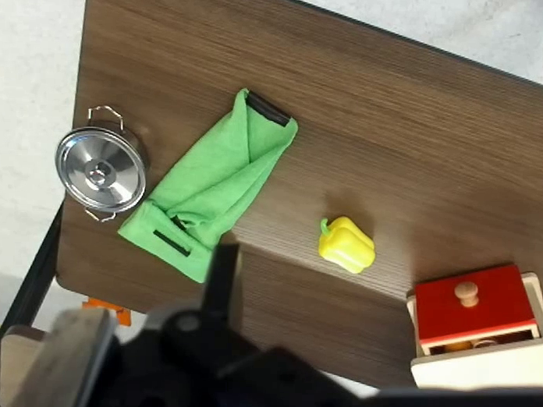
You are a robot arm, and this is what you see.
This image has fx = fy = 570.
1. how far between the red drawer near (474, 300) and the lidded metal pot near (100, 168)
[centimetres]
42.4 cm
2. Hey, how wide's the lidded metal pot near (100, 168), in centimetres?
9.9 cm
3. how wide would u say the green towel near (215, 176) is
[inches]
3.6 in
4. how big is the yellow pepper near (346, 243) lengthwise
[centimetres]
6.9 cm
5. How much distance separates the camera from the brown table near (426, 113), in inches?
22.1 in
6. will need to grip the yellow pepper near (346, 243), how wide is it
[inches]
1.9 in
